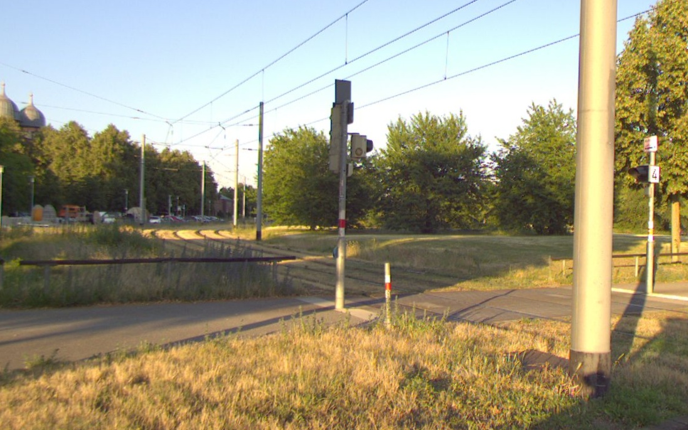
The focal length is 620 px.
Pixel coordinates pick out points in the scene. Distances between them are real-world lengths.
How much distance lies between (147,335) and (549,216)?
4030 cm

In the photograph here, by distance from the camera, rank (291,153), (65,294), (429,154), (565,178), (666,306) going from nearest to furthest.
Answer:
(65,294)
(666,306)
(565,178)
(429,154)
(291,153)

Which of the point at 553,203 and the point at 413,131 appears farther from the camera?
the point at 413,131

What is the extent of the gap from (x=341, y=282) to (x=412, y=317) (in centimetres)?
580

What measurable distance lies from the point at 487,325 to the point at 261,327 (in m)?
3.12

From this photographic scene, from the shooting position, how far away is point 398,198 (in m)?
50.1

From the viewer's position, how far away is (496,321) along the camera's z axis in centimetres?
958

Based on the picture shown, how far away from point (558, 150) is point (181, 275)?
37102 millimetres

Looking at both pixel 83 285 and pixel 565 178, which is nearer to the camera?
pixel 83 285

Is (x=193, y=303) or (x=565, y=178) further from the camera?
(x=565, y=178)

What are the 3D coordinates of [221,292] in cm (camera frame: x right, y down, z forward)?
(-225, 139, 1190)

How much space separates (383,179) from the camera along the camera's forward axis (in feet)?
162

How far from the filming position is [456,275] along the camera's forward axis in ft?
58.4

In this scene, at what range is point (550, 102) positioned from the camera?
151ft

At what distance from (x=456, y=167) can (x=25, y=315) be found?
42.6 meters

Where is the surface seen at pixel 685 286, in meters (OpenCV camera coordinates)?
(8.55, 1.71, 14.84)

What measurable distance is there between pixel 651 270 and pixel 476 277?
17.6ft

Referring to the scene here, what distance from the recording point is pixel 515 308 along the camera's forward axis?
11.2 metres

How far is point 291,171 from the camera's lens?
5156cm

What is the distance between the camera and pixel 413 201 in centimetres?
4858

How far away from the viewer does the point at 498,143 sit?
49.6m

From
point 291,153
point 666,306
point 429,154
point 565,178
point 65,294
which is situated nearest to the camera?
point 65,294

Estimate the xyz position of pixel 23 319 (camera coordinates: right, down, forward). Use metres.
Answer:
(-4.32, 1.37, 8.91)
